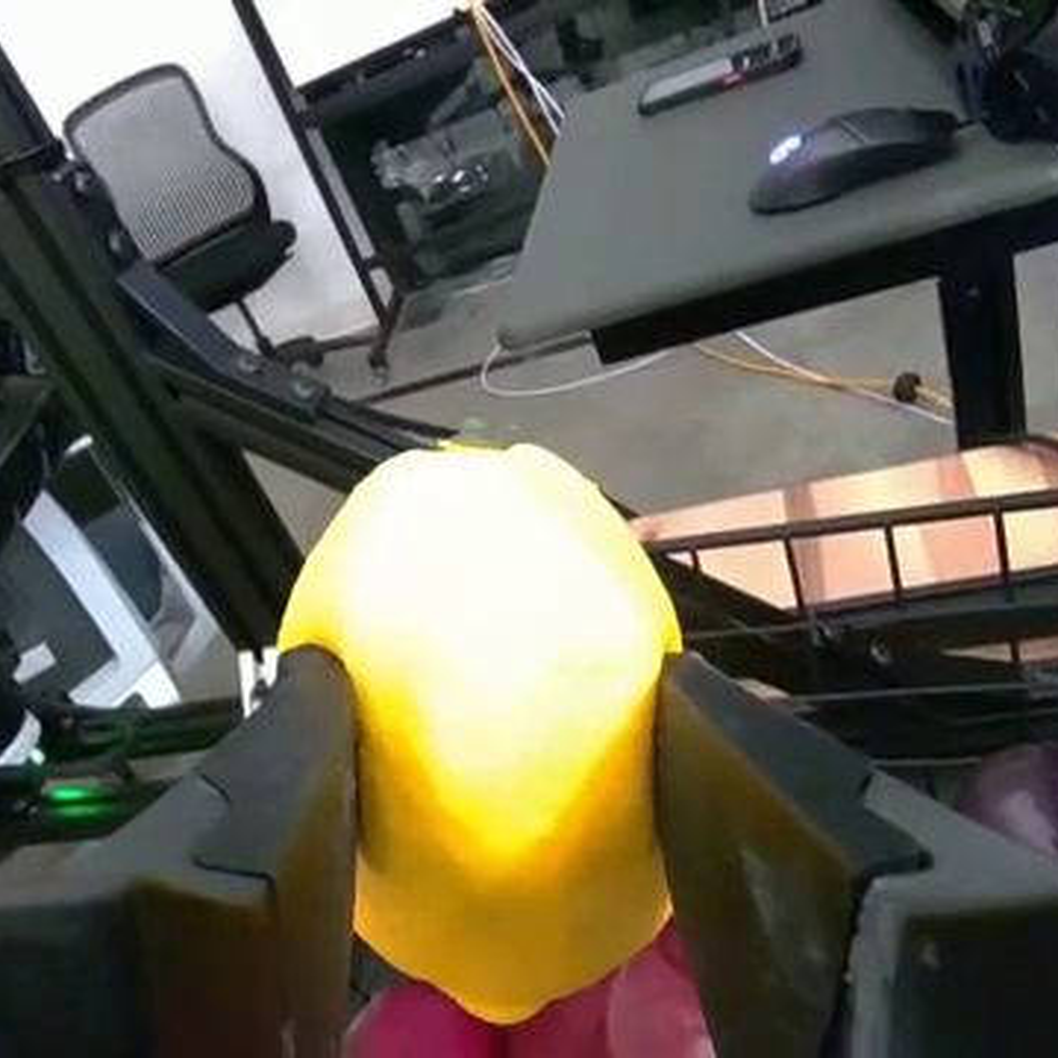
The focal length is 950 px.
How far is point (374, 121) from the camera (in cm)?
277.1
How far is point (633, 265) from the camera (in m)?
0.66
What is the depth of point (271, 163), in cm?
270.7
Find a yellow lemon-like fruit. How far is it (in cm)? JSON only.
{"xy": [477, 721], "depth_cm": 9.4}
